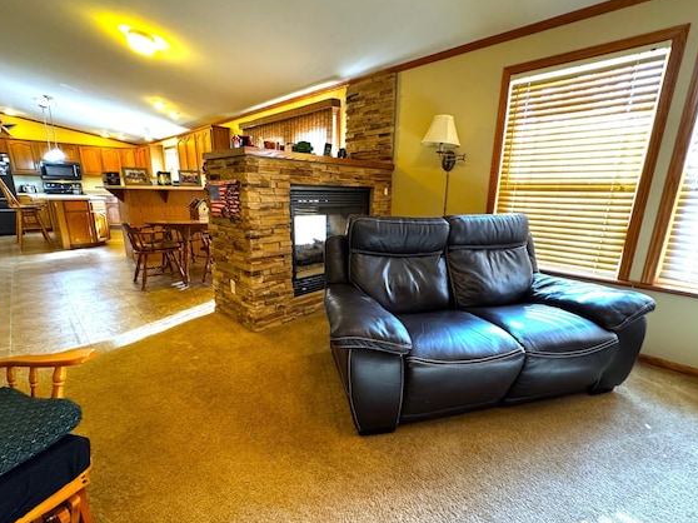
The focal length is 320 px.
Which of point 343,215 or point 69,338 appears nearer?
point 69,338

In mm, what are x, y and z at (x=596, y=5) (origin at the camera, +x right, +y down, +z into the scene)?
(1667, -1719, 2237)

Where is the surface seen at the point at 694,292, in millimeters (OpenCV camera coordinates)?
(2241, 203, 2078)

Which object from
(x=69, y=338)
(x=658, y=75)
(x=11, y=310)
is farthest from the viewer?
(x=11, y=310)

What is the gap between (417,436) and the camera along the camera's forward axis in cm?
155

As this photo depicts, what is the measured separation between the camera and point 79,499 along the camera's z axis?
39.4 inches

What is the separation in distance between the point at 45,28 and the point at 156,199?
2188 millimetres

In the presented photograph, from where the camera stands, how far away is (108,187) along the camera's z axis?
181 inches

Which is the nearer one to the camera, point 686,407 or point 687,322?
point 686,407

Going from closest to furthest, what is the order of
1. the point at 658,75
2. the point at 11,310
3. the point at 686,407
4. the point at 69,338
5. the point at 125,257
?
the point at 686,407, the point at 658,75, the point at 69,338, the point at 11,310, the point at 125,257

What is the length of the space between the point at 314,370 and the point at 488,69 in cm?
285

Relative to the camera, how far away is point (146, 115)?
20.2ft

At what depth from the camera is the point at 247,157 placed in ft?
7.95

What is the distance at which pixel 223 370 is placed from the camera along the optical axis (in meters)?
2.09

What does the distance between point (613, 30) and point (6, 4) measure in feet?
16.8

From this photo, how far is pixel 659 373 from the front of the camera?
214 centimetres

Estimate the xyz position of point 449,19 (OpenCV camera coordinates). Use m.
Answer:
(0.79, -1.88, 2.59)

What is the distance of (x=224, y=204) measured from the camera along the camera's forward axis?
2.73 m

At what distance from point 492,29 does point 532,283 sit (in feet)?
6.74

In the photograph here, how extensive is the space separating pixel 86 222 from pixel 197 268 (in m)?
3.14

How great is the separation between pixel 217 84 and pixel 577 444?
4.98 m

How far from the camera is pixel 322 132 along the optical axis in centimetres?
422

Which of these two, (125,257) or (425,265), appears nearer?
(425,265)
